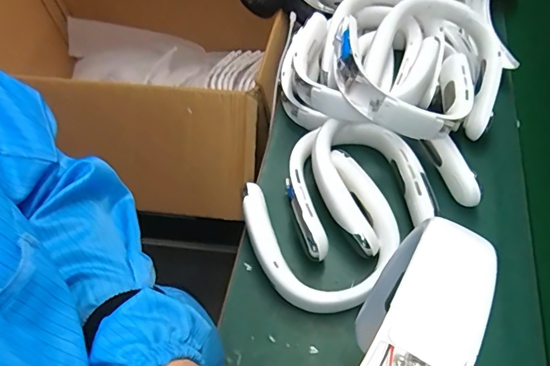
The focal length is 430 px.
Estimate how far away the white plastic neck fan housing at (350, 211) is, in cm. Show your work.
Edge pixels: (289, 200), (434, 201)
Physical size ~ 20.4 cm
Apparent size = sqrt((434 - 289)**2 + (201 - 200)**2) = 145 px
Distance = focal length * physical size / apparent size = 430 * 20.4 / 145 = 60.5 cm
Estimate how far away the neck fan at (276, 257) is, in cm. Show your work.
Edge pixels: (249, 240), (399, 240)
Physical size ~ 19.8 cm
Apparent size = 399 - 249 = 150 px
Distance = focal length * physical size / apparent size = 430 * 19.8 / 150 = 56.8 cm
